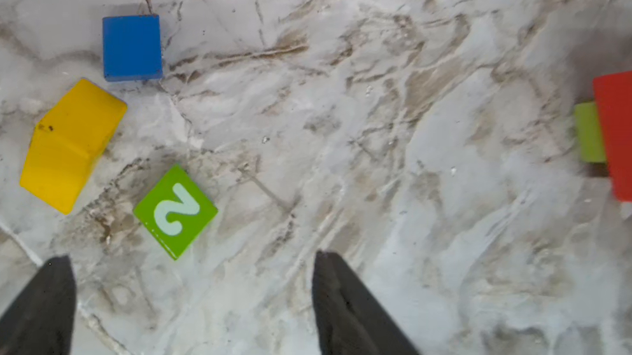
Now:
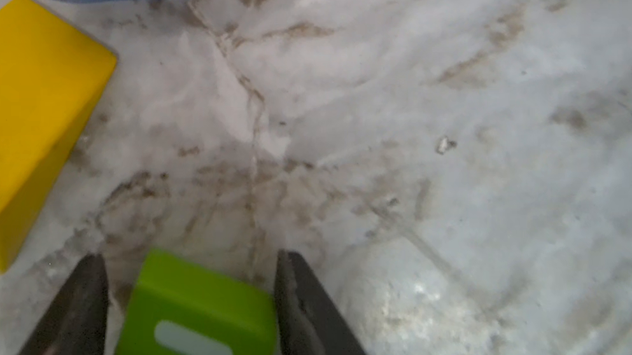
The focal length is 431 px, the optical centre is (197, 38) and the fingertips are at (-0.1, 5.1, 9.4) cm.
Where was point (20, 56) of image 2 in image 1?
[88, 103]
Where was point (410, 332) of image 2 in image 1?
[256, 224]
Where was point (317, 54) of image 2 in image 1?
[213, 103]
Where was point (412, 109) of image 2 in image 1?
[252, 125]
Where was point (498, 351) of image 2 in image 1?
[292, 229]
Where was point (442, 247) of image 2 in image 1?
[267, 184]
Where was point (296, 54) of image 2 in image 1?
[204, 103]
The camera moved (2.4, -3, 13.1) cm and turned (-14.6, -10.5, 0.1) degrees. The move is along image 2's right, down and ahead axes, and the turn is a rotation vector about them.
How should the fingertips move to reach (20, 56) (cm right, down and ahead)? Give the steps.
Match in image 1: (88, 103)
Lens distortion: small
With the camera's turn undone = (88, 103) rotated by (14.6, 10.5, -0.1) degrees = (170, -8)
Disparity in x = 170 - 20 = 150 px
Pixels from centre = 170 - 197 = -27 px
Depth = (focal length * move right - pixels from centre * move ahead) / disparity = (431 * 2.4 - (-27) * 13.1) / 150 = (1034.4 - (-353.7)) / 150 = 1388.1 / 150 = 9.3 cm
Right of the camera = (x - centre x) * depth / focal length = (20 - 197) * 9.3 / 431 = -3.8 cm
Down from the camera = (y - centre y) * depth / focal length = (56 - 38) * 9.3 / 431 = 0.4 cm
From the fingertips = (right, down, depth) - fingertips = (-3.8, 0.4, 9.3) - (-0.1, 5.1, 9.4) = (-3.7, -4.7, -0.1) cm
Between the fingers? no
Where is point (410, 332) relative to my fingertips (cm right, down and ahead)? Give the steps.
Match in image 1: (256, 224)
Lens distortion: small
With the camera's turn undone = (256, 224) rotated by (14.6, 10.5, -0.1) degrees = (333, 109)
Disparity in y = 109 - 332 = -223 px
Pixels from centre = 109 - 38 = 71 px
Depth = (focal length * move down - pixels from centre * move ahead) / disparity = (431 * (-3) - 71 * 13.1) / (-223) = (-1293 - 930.1) / (-223) = -2223.1 / (-223) = 10.0 cm
Right of the camera ~ 4.9 cm
Down from the camera ~ 6.3 cm
From the fingertips = (right, down, depth) - fingertips = (4.9, 6.3, 10.0) - (-0.1, 5.1, 9.4) = (5.0, 1.2, 0.6) cm
Between the fingers? no
